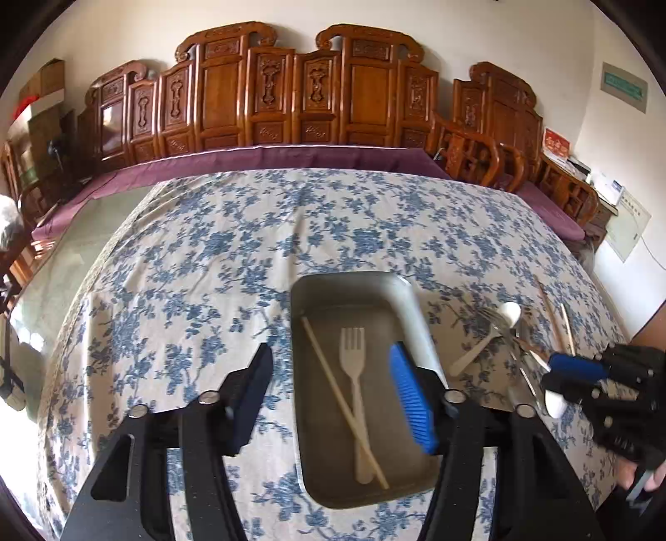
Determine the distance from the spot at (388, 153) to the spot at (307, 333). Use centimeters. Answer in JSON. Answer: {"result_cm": 100}
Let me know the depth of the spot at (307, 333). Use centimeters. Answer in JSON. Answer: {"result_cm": 27}
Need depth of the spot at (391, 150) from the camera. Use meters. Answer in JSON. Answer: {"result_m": 1.04}
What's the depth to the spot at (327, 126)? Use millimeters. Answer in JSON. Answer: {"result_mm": 1026}
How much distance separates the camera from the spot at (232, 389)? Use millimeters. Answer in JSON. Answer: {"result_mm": 80}
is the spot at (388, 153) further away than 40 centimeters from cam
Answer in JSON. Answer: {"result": true}
